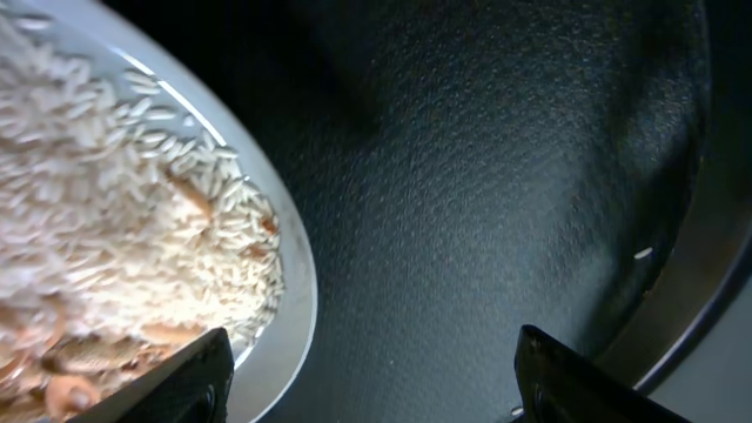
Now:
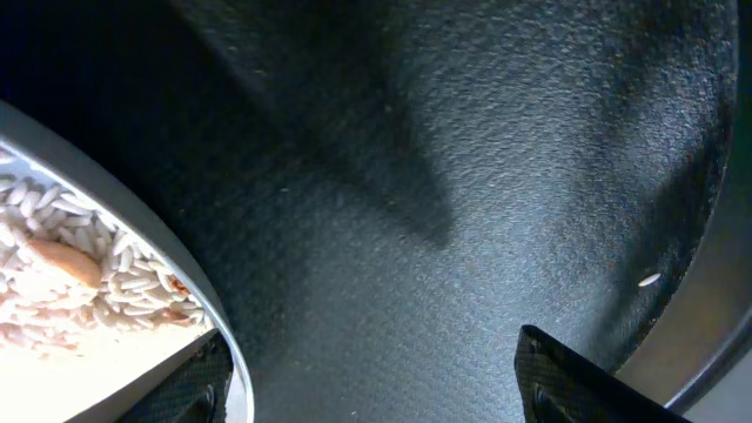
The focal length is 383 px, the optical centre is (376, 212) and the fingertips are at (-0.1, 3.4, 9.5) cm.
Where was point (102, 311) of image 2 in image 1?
[207, 242]
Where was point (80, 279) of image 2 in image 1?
[200, 212]
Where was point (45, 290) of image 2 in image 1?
[173, 219]
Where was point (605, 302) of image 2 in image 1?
[607, 271]
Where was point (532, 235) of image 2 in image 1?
[553, 206]
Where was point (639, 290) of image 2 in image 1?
[635, 262]
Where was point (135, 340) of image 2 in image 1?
[225, 270]
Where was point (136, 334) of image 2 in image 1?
[227, 265]
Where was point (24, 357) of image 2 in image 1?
[145, 271]
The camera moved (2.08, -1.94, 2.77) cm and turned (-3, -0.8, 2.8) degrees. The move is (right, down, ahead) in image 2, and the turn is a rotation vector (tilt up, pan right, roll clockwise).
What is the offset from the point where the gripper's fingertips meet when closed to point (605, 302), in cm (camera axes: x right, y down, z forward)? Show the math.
Match in image 1: (607, 271)
Lens distortion: small
Without the rotation = (607, 271) rotated by (3, 0.8, -2.8) degrees = (615, 240)
Parallax in y = 240 - 302 = -62 px
Pixels from centre = 240 - 212 = 28 px
Depth = (focal length * move down - pixels from centre * move ahead) / parallax = (383 * (-1.94) - 28 * 2.77) / (-62) = (-743.02 - 77.56) / (-62) = -820.58 / (-62) = 13.2 cm
Right of the camera = (x - centre x) * depth / focal length = (605 - 376) * 13.2 / 383 = 7.9 cm
Down from the camera = (y - centre y) * depth / focal length = (302 - 212) * 13.2 / 383 = 3.1 cm
From the fingertips = (right, down, depth) - fingertips = (7.9, 3.1, 13.2) - (-0.1, 3.4, 9.5) = (8.0, -0.3, 3.7) cm
Would closing now pinch that exact spot? no
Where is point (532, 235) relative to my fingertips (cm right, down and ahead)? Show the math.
Match in image 1: (553, 206)
Lens distortion: small
Without the rotation = (553, 206) rotated by (3, 0.8, -2.8) degrees = (559, 177)
Parallax in y = 177 - 235 = -58 px
Pixels from centre = 177 - 212 = -35 px
Depth = (focal length * move down - pixels from centre * move ahead) / parallax = (383 * (-1.94) - (-35) * 2.77) / (-58) = (-743.02 - (-96.95)) / (-58) = -646.07 / (-58) = 11.1 cm
Right of the camera = (x - centre x) * depth / focal length = (532 - 376) * 11.1 / 383 = 4.5 cm
Down from the camera = (y - centre y) * depth / focal length = (235 - 212) * 11.1 / 383 = 0.7 cm
From the fingertips = (right, down, depth) - fingertips = (4.5, 0.7, 11.1) - (-0.1, 3.4, 9.5) = (4.6, -2.7, 1.6) cm
Would closing now pinch that exact spot? no
